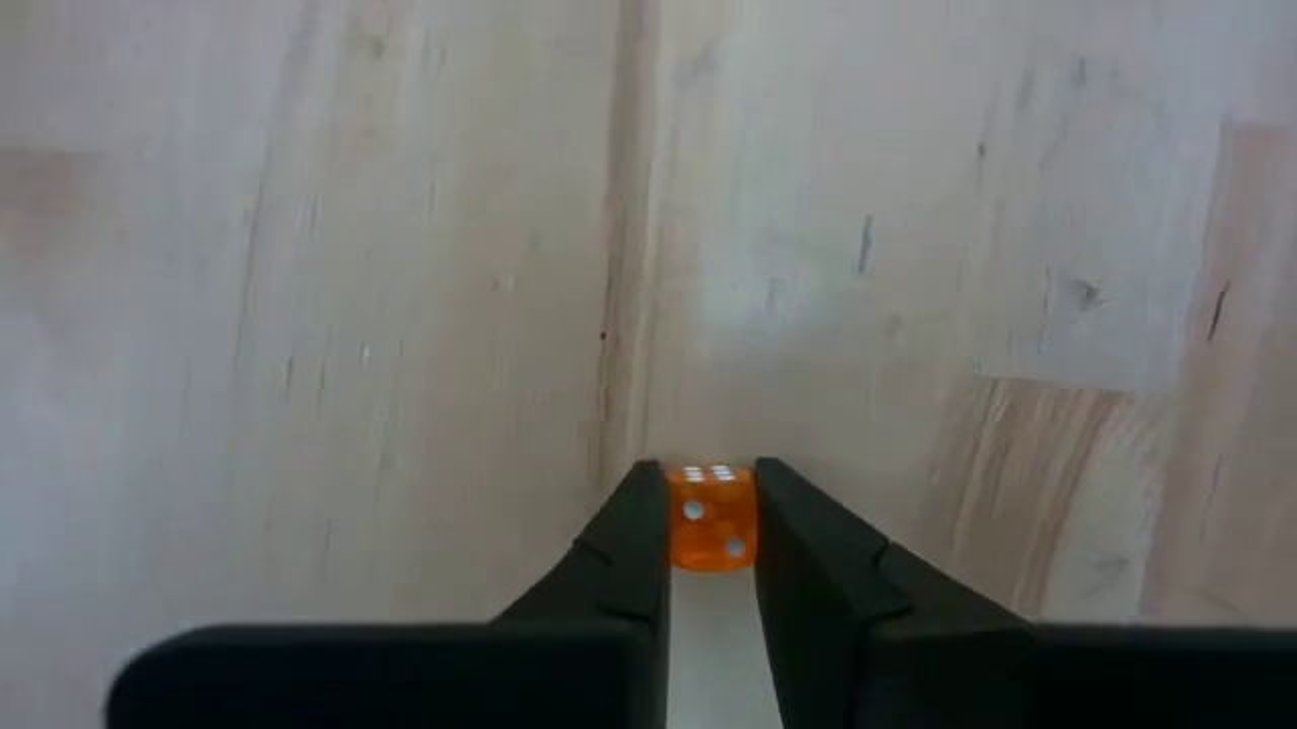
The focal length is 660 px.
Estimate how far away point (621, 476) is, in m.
0.10
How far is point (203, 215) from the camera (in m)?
0.10
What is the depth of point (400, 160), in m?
0.10
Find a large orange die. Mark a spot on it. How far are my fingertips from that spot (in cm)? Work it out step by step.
Where the fingertips would meet: pixel (715, 485), depth ≈ 11.0 cm
Large orange die: pixel (714, 489), depth ≈ 9.8 cm
Forward = object depth − fingertip depth = 9.8 − 11.0 = -1.2 cm
Right of the fingertips ≈ -0.1 cm
Down from the fingertips ≈ -0.1 cm
Straight-line distance = √(forward² + right² + down²) = √((-1.2)² + (-0.1)² + (-0.1)²) = 1.2 cm
